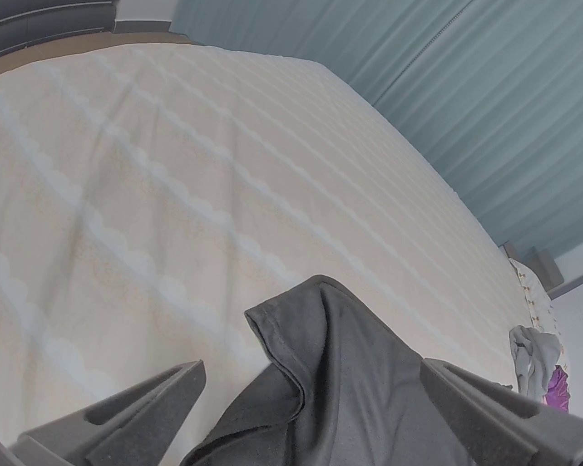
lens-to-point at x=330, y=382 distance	0.16 metres
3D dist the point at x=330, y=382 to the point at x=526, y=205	1.72 metres
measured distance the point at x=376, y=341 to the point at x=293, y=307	0.10 metres
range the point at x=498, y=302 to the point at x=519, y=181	1.05 metres
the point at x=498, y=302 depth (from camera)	0.52 metres
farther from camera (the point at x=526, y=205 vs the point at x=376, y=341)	The point at x=526, y=205
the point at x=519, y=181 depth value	1.02 metres
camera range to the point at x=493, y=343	0.37 metres
